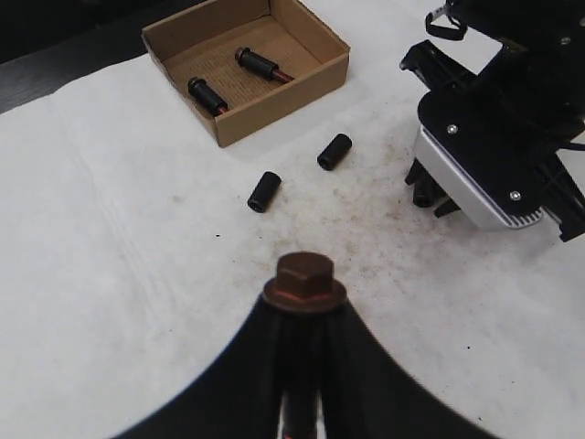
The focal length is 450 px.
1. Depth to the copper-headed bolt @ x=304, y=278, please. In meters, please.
0.102 m
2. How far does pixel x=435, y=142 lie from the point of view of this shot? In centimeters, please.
25.5 cm
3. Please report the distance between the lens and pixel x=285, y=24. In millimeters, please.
516 mm
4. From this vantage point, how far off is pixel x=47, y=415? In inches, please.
12.1 in
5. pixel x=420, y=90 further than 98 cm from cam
No
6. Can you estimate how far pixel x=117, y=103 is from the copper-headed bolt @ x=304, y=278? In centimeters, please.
42.1 cm
